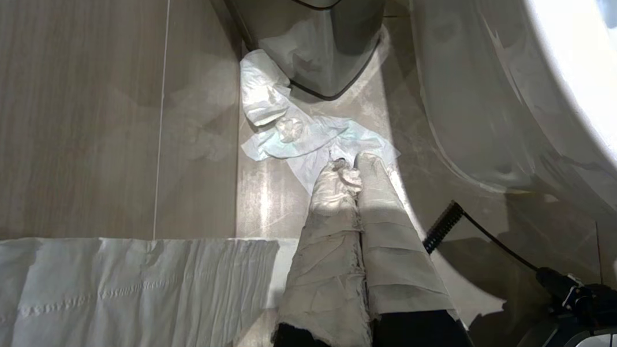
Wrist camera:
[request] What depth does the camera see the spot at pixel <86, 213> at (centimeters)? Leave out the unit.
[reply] 29.2
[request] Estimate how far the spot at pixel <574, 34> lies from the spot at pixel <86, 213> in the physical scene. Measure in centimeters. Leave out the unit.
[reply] 37.0
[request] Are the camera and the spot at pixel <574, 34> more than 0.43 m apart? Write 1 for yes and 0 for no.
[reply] 0
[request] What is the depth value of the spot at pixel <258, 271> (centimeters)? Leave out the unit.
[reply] 45.1
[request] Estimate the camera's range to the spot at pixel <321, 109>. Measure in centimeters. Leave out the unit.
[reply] 67.5
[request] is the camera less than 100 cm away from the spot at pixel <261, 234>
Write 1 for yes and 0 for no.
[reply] 1
